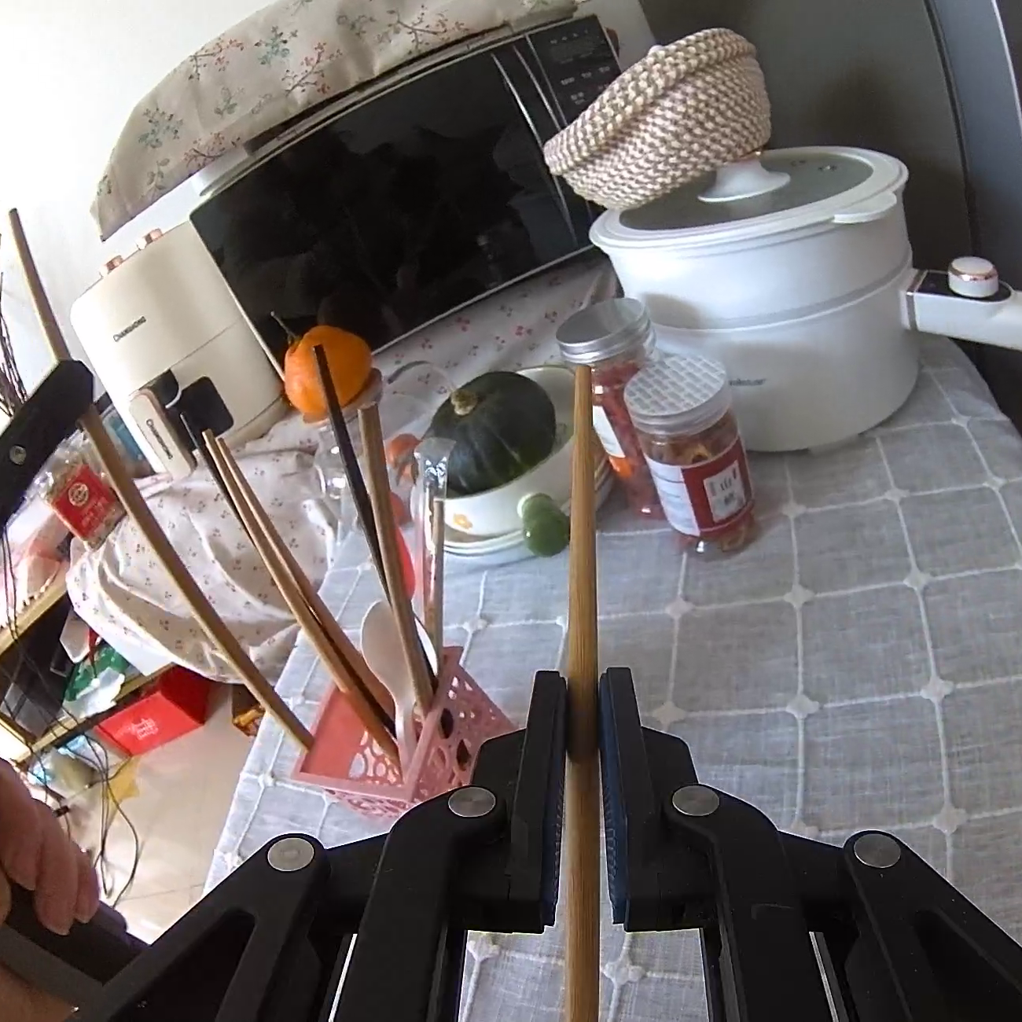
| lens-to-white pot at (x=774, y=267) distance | 12 inches |
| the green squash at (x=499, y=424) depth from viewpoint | 15 inches |
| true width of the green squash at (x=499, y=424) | 3 inches |
